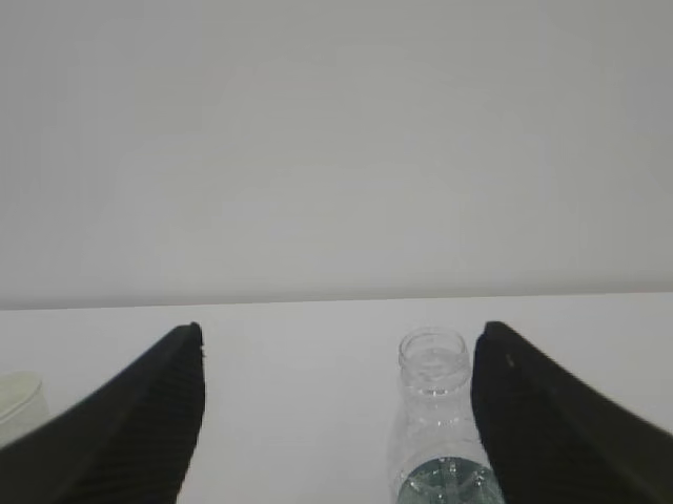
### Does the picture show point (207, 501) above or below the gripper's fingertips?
below

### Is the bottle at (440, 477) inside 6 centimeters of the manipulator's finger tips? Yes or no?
no

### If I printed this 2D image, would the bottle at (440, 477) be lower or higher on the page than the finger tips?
lower

